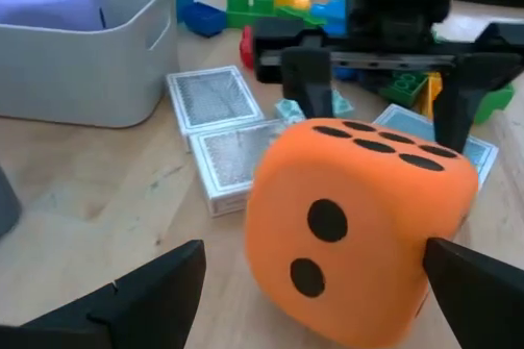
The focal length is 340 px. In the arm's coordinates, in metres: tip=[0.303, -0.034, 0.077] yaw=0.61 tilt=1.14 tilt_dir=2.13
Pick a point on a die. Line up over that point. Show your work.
Die: pixel (363, 191)
Going straight down, the gripper lands at: (298, 302)
Offset right in the picture ≈ 0.013 m
Offset up in the picture ≈ 0.010 m
Picture right, in the arm's axes = (cos(yaw), sin(yaw)) = (cos(0.61), sin(0.61)) = (0.820, 0.573)
Picture up, in the arm's axes = (-sin(yaw), cos(yaw)) = (-0.573, 0.820)
Move = offset right × picture right + offset up × picture up = 0.013 × (0.820, 0.573) + 0.010 × (-0.573, 0.820) = (0.005, 0.016) m
New position = tip + move = (0.303, -0.034) + (0.005, 0.016) = (0.308, -0.018) m
Distance to move = √(0.005² + 0.016²) = 0.017 m
Already lined up (within 0.02 m)? 0.017 < 0.02, so yes
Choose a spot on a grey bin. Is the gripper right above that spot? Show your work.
Grey bin: pixel (61, 76)
Going straight down, the gripper lands at: (298, 302)
Offset right in the picture ≈ -0.168 m
Offset up in the picture ≈ 0.171 m
Picture right, in the arm's axes = (cos(yaw), sin(yaw)) = (cos(0.61), sin(0.61)) = (0.820, 0.573)
Picture up, in the arm's axes = (-sin(yaw), cos(yaw)) = (-0.573, 0.820)
Move = offset right × picture right + offset up × picture up = -0.168 × (0.820, 0.573) + 0.171 × (-0.573, 0.820) = (-0.236, 0.044) m
New position = tip + move = (0.303, -0.034) + (-0.236, 0.044) = (0.067, 0.010) m
Distance to move = √((-0.236)² + 0.044²) = 0.240 m
Lined up (within 0.02 m)? 0.240 ≥ 0.02, so no
